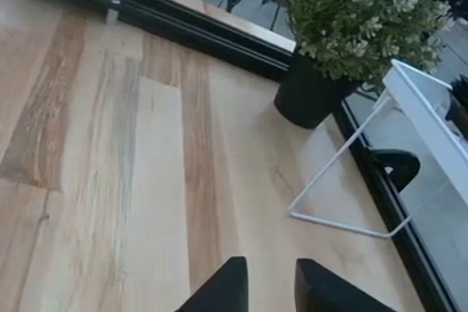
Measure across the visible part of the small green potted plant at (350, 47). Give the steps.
Real span: about 13.4 cm
Edges: (296, 47), (440, 47)
Apparent span = 440 - 296 = 144 px
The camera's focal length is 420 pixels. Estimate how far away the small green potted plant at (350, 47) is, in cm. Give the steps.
Depth = focal length * real span / apparent span = 420 * 13.4 / 144 = 39.1 cm
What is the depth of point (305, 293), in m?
0.093
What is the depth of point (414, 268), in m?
0.388
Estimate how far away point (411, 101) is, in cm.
26.2
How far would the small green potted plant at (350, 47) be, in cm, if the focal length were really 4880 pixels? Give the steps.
Depth = focal length * real span / apparent span = 4880 * 13.4 / 144 = 454.1 cm
